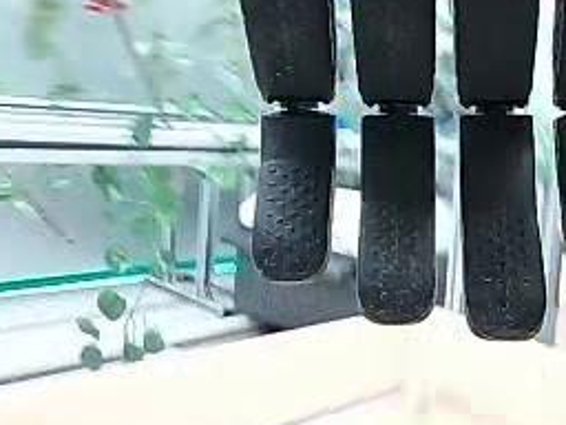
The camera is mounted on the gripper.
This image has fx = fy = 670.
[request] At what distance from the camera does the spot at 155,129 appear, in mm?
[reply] Approximately 737 millimeters.
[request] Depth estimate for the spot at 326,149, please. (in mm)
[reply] Approximately 140 millimeters.
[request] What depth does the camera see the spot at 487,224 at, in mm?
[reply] Approximately 128 millimeters.
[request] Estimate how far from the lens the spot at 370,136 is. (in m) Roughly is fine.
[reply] Approximately 0.14 meters.
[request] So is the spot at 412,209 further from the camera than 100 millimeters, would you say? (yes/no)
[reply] Yes.
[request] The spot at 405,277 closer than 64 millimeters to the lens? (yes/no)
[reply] No.
